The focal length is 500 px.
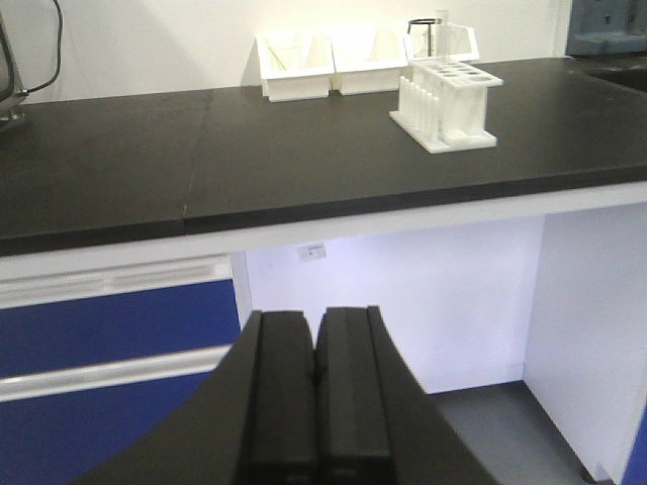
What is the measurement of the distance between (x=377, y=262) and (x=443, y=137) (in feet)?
1.36

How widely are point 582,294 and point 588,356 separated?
0.415 ft

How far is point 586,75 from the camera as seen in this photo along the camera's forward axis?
112.5cm

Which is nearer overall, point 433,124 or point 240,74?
point 433,124

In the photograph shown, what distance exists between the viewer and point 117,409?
0.71m

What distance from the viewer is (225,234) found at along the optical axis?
61.8cm

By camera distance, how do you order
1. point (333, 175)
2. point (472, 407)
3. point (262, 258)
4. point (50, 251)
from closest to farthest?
point (50, 251) → point (333, 175) → point (262, 258) → point (472, 407)

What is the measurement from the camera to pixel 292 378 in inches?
3.45

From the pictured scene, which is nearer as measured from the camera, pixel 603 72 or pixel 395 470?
pixel 395 470

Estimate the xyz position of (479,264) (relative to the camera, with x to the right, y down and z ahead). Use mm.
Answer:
(382, 99, 1143)

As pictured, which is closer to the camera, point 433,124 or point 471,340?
point 433,124

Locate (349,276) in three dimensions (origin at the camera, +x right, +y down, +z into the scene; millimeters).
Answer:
(83, 123, 1110)

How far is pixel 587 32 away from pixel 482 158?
2.797 feet

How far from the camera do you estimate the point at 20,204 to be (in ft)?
2.20

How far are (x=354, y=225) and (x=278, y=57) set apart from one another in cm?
62.9

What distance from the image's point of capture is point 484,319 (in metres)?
1.21

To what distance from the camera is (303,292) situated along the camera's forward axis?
1.11 meters

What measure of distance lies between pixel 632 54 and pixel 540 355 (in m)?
0.79

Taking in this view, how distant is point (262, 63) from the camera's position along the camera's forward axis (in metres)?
1.06

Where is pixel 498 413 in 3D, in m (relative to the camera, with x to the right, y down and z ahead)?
(0.457, 0.471, 1.230)

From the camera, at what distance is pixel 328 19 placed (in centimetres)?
123.6

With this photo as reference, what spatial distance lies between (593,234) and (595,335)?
202mm

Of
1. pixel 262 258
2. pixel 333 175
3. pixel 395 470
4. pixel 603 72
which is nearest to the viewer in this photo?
pixel 395 470
